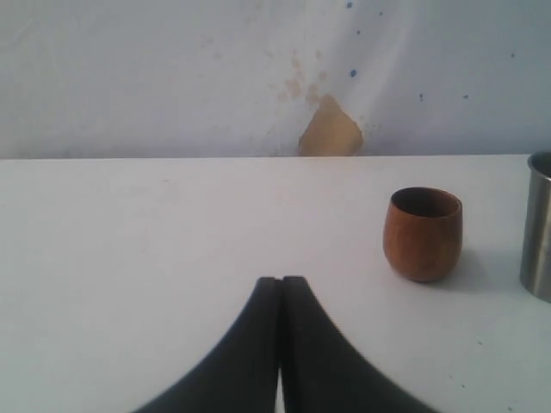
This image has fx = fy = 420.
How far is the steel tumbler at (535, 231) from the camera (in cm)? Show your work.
Actual size ≈ 13.1 cm
Opposite edges: (535, 153), (535, 296)
Size in pixels = 296 - 153 = 143 px
Distance from the camera = focal length · actual size / size in pixels = 420 · 13.1 / 143 = 38.5 cm
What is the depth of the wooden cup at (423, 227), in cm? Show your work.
Actual size ≈ 9.3 cm
Opposite edges: (423, 188), (423, 282)
Size in pixels = 282 - 188 = 94 px
Distance from the camera = focal length · actual size / size in pixels = 420 · 9.3 / 94 = 41.6 cm
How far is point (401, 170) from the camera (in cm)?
63.2
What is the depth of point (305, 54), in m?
0.628
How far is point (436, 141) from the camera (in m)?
0.700
